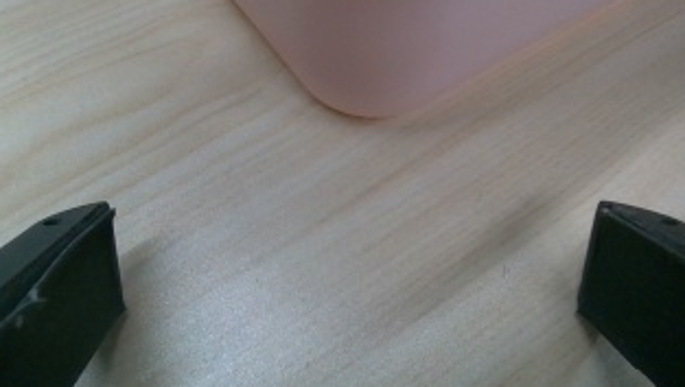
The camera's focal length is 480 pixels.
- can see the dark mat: NO.
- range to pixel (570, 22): 0.13 m.
